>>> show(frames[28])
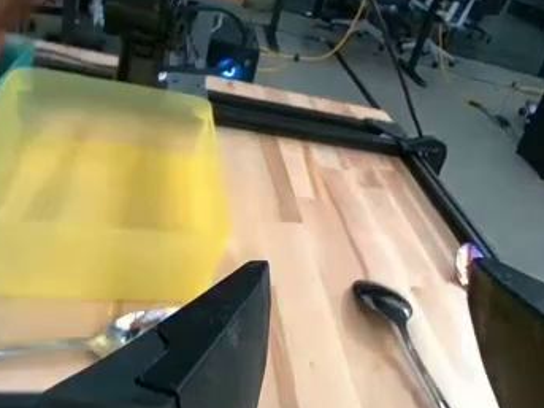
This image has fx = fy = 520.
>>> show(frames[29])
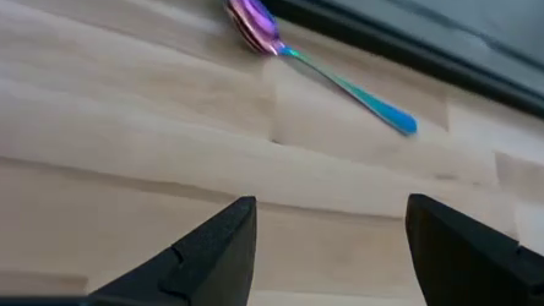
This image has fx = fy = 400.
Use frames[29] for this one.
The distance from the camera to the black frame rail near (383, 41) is 30.5 centimeters.
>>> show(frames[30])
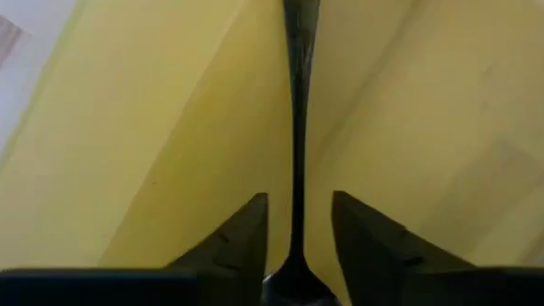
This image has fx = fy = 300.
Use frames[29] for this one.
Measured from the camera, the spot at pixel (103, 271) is 19.2 centimeters away.
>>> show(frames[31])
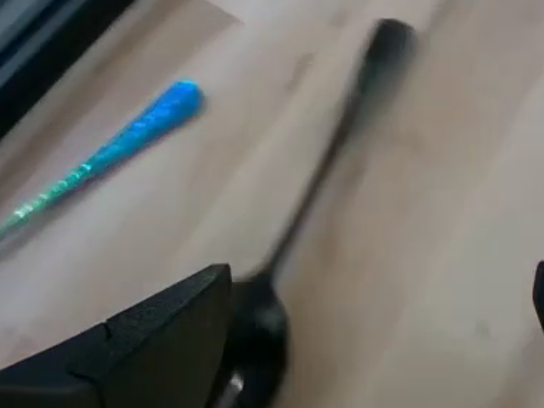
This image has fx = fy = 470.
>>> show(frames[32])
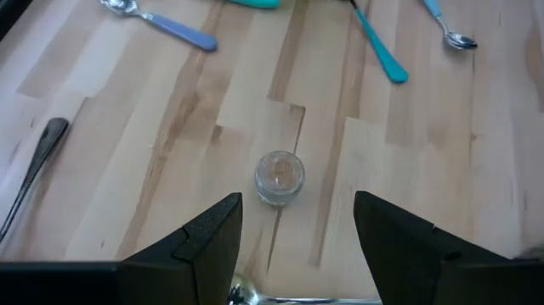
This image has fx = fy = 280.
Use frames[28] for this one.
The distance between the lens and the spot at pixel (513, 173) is 335.4 centimeters.
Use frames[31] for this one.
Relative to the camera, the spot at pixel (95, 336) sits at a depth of 7.6 centimeters.
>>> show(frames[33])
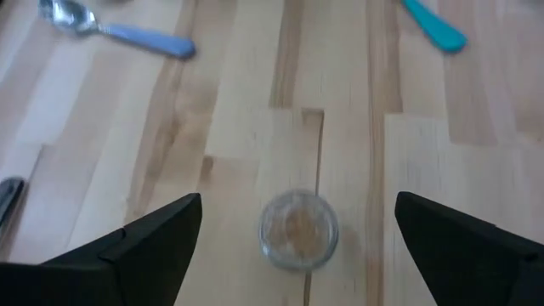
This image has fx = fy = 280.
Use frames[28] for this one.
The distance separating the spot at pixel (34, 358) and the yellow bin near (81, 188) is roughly 20.3 centimeters.
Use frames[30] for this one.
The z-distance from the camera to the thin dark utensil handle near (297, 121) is 13.0 centimeters.
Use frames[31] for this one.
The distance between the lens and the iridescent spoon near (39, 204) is 20.5 centimeters.
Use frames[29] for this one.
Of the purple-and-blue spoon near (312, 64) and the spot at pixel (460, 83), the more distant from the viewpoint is the spot at pixel (460, 83).
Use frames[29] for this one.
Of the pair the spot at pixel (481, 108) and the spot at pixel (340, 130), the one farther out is the spot at pixel (481, 108).
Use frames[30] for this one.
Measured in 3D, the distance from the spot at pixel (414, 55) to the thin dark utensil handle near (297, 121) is 5.6 centimeters.
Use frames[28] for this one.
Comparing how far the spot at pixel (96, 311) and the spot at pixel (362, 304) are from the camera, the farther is the spot at pixel (362, 304).
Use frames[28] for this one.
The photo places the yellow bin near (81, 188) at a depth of 50.1 centimeters.
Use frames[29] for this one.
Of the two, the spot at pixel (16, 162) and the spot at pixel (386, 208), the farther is the spot at pixel (386, 208).
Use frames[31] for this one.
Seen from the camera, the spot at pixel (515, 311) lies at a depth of 16.4 centimeters.
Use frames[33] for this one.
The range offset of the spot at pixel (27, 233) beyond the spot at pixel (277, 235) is 7.9 centimeters.
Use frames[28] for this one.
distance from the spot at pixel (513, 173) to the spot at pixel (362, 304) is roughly 331.8 centimeters
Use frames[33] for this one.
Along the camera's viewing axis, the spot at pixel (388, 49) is 21.9 centimeters out.
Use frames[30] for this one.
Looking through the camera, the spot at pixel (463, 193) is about 12.9 centimeters away.
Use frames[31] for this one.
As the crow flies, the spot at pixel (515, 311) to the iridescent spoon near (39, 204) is 19.5 centimeters.
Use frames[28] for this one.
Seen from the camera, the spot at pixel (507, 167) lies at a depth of 341.9 centimeters.
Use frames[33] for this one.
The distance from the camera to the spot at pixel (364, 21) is 23.1 centimeters.
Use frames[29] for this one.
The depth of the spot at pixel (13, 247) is 18.1 centimeters.
